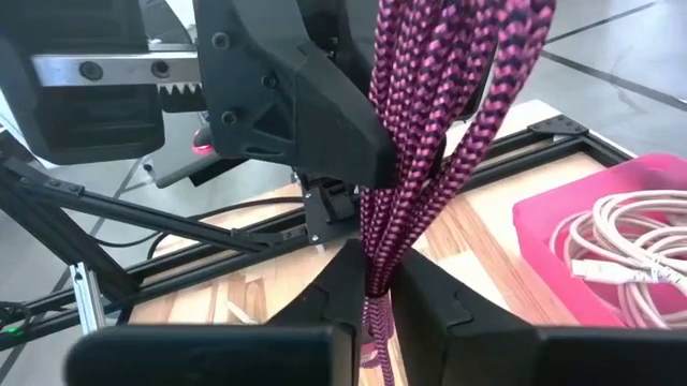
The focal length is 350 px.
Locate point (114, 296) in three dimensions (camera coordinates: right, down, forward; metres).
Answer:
(-0.345, 0.152, 0.521)

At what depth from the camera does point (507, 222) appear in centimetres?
45.7

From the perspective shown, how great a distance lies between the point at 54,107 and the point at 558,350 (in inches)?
6.09

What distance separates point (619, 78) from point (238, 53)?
2918 millimetres

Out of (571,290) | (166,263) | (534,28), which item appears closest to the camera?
(534,28)

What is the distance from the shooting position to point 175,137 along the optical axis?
884 millimetres

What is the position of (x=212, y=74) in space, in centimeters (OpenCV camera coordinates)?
(-3.9, -3.5, 10.2)

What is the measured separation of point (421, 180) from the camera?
0.252 ft

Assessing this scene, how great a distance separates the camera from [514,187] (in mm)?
501

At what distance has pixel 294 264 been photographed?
512 millimetres

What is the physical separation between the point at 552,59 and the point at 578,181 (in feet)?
9.64

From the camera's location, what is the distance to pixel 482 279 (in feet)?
1.32

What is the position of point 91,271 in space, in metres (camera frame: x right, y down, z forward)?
(-0.355, 0.108, 0.487)

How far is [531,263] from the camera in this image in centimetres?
39.1

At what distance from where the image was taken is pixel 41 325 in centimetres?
55.2

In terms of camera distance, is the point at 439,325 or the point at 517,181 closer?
the point at 439,325

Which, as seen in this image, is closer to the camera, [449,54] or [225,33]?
[449,54]

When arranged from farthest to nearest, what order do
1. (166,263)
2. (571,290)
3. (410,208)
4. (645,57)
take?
(645,57), (166,263), (571,290), (410,208)

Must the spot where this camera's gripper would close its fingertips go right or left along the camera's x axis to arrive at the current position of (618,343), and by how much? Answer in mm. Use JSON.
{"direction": "right", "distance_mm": 17}

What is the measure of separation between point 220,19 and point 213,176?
2.323 feet

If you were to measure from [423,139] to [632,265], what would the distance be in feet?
1.04

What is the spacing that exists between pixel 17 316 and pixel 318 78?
0.76m

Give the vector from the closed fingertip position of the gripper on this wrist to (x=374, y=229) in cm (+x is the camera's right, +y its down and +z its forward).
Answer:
(-0.3, -0.9, -1.8)

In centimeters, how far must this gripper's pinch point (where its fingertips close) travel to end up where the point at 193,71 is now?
8.8

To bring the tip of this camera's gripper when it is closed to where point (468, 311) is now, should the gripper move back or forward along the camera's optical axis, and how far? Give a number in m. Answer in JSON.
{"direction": "back", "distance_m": 0.046}

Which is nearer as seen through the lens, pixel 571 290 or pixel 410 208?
pixel 410 208

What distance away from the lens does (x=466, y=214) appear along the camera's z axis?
0.49 m
